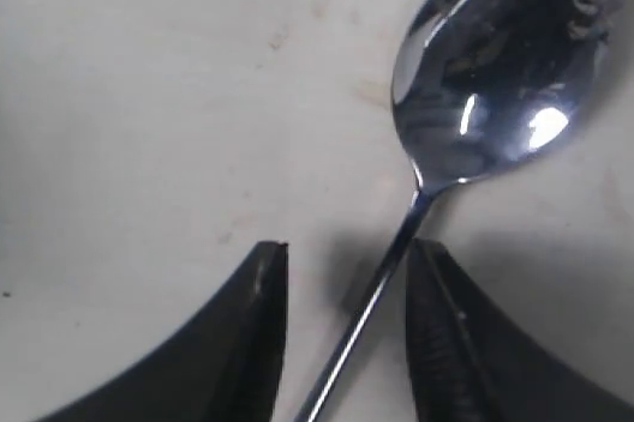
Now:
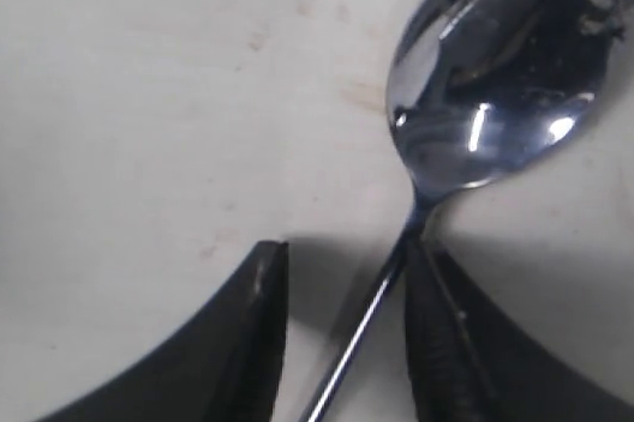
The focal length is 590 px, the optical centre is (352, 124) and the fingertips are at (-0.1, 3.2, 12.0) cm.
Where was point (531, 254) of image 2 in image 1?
[526, 246]
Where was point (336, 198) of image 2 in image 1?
[343, 191]
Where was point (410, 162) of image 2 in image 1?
[413, 155]
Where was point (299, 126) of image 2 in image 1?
[311, 123]
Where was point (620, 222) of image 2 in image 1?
[608, 216]
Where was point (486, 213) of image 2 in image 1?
[484, 206]
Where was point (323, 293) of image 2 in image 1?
[328, 280]
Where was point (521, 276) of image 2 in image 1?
[515, 266]
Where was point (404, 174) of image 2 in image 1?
[407, 166]
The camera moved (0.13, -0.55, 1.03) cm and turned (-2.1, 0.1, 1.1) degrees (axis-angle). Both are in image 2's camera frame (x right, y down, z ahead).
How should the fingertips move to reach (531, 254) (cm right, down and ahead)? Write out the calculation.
In image 1: (526, 246)
Lens distortion: small
With the camera's turn undone = (526, 246) rotated by (2.1, -0.1, -1.1) degrees = (526, 220)
Disparity in y = 220 − 254 = -34 px
Pixels from centre = 220 − 124 = 96 px
Depth = (focal length × move down − pixels from centre × move ahead) / disparity = (590 × (-0.55) − 96 × 1.03) / (-34) = (-324.5 − 98.88) / (-34) = -423.38 / (-34) = 12.5 cm
Right of the camera = (x − centre x) × depth / focal length = (531 − 352) × 12.5 / 590 = 3.8 cm
Down from the camera = (y − centre y) × depth / focal length = (254 − 124) × 12.5 / 590 = 2.8 cm
From the fingertips = (right, down, depth) − fingertips = (3.8, 2.8, 12.5) − (-0.1, 3.2, 12.0) = (3.9, -0.4, 0.5) cm
Between the fingers? maybe
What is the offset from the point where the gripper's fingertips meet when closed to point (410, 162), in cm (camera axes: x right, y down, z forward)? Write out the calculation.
In image 1: (413, 155)
Lens distortion: small
With the camera's turn undone = (413, 155) rotated by (2.1, -0.1, -1.1) degrees = (412, 132)
Disparity in y = 132 − 162 = -30 px
Pixels from centre = 132 − 124 = 8 px
Depth = (focal length × move down − pixels from centre × move ahead) / disparity = (590 × (-0.55) − 8 × 1.03) / (-30) = (-324.5 − 8.24) / (-30) = -332.74 / (-30) = 11.1 cm
Right of the camera = (x − centre x) × depth / focal length = (410 − 352) × 11.1 / 590 = 1.1 cm
Down from the camera = (y − centre y) × depth / focal length = (162 − 124) × 11.1 / 590 = 0.7 cm
From the fingertips = (right, down, depth) − fingertips = (1.1, 0.7, 11.1) − (-0.1, 3.2, 12.0) = (1.2, -2.5, -0.9) cm
Between the fingers? no
